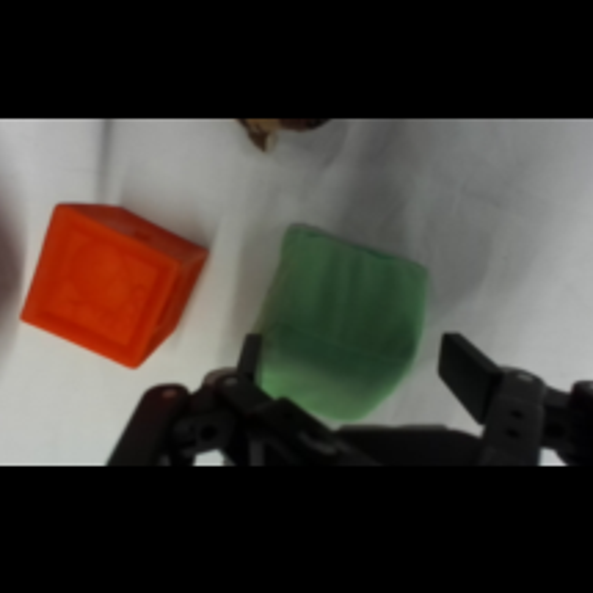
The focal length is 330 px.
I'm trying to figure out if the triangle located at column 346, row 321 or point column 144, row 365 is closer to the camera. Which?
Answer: the triangle located at column 346, row 321
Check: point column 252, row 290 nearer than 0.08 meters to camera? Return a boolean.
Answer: false
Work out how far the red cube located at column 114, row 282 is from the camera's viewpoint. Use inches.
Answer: 6 inches
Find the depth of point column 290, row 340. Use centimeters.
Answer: 15 centimeters
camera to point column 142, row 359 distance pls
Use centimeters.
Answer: 15 centimeters
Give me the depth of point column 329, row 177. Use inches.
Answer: 7 inches
